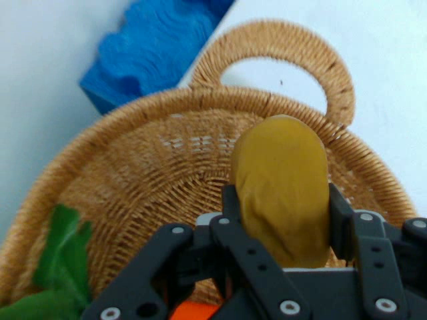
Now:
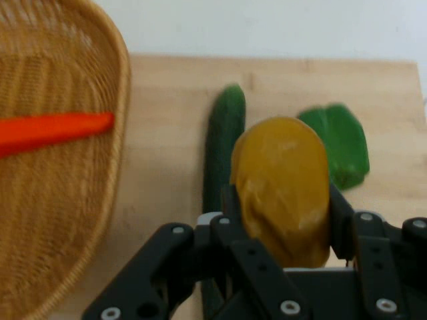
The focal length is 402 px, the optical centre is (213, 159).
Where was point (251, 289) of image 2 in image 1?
on the gripper
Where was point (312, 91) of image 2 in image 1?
out of view
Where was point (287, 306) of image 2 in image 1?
on the gripper
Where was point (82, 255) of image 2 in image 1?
out of view
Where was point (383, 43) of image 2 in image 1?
out of view
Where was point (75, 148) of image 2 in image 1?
out of view
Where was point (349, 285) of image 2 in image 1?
on the gripper
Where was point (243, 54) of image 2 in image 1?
out of view
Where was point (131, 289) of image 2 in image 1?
on the gripper
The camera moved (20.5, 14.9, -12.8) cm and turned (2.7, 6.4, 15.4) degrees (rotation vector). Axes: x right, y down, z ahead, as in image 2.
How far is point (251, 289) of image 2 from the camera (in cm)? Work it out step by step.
In image 1: it moves with the camera, so can't triangulate
Depth by eye ~ 10.2 cm
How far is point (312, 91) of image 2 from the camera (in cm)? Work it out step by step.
In image 1: out of view, so can't triangulate
Depth by eye ~ 44.3 cm
